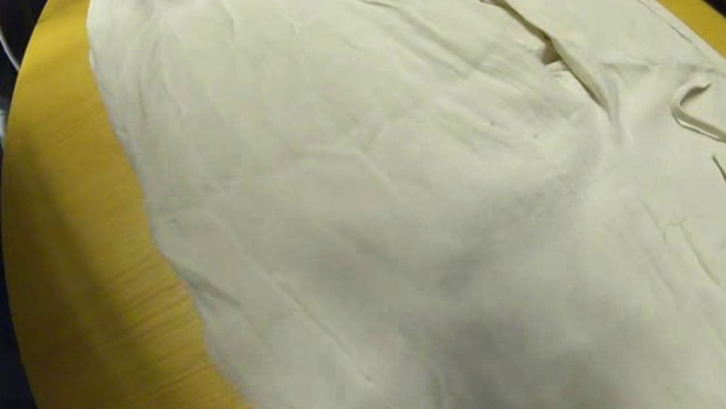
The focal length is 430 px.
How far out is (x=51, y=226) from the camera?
0.174 meters

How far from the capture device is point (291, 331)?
0.147 metres

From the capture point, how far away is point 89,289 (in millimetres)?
158

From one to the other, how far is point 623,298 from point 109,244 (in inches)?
9.08

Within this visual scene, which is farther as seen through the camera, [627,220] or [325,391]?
[627,220]

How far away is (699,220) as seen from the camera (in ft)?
0.559

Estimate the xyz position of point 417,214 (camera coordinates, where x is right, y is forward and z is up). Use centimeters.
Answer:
(2.1, 16.4, -0.4)

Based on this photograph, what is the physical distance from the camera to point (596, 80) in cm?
20.5

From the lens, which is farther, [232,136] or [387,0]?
[387,0]

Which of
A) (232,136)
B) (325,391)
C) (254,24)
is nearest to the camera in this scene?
(325,391)

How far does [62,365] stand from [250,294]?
4.06 inches

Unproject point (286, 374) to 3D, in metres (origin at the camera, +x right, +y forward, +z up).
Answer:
(-0.029, 0.140, -0.069)

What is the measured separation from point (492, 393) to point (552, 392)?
25mm

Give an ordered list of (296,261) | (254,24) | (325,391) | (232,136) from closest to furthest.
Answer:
(325,391), (296,261), (232,136), (254,24)

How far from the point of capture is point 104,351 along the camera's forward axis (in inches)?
5.71

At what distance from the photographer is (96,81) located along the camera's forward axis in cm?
22.1

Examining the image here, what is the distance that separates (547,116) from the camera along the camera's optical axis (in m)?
0.193

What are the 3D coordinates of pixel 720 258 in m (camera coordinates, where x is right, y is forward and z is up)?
(0.187, 0.160, -0.017)

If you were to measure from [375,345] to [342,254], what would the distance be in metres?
0.041

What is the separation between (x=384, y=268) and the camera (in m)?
0.157

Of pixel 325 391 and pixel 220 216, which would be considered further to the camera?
pixel 220 216

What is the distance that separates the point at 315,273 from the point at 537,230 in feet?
0.308

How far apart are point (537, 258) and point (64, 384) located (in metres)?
0.219
